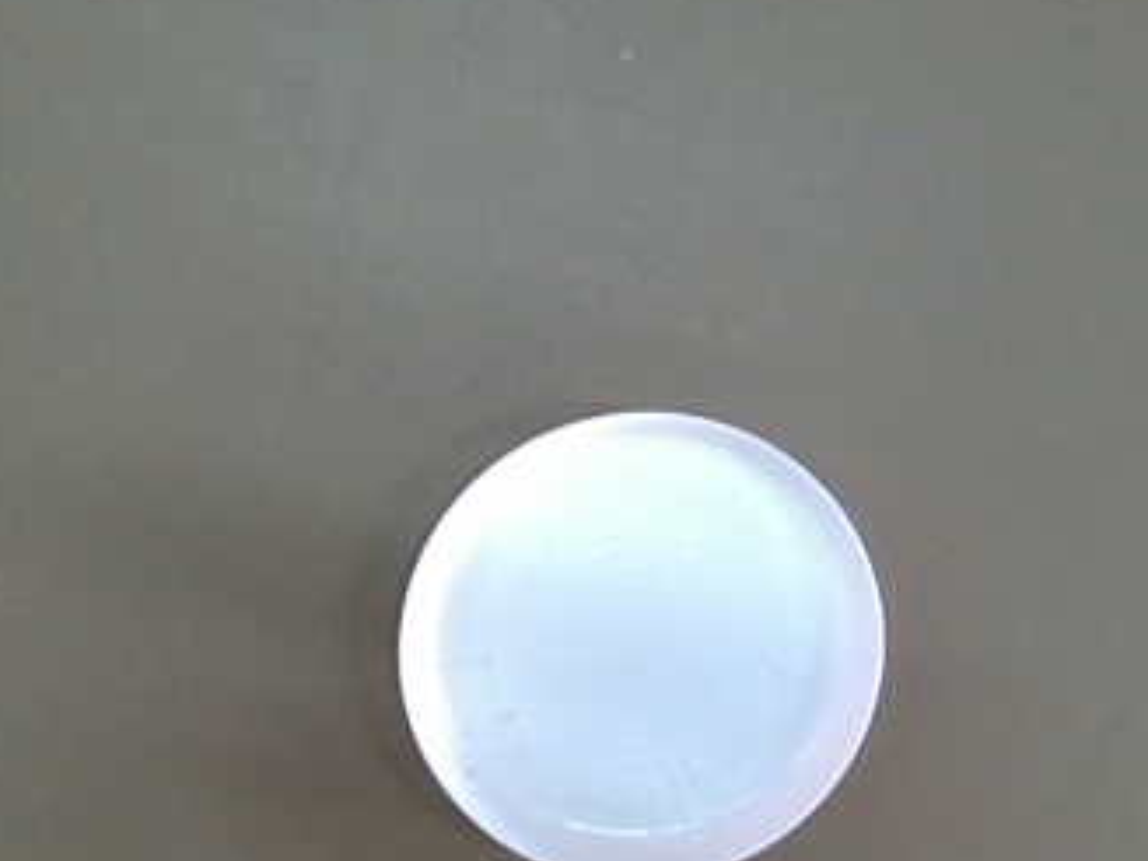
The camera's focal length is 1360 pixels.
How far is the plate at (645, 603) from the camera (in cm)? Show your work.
Real size ≈ 18.7 cm
Opposite edges: (400, 649), (883, 649)
Size in pixels = 883 - 400 = 483 px
Distance from the camera = focal length × real size / size in pixels = 1360 × 18.7 / 483 = 52.7 cm
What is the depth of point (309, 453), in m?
0.521
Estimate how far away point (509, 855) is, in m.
0.555
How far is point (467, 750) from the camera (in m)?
0.539
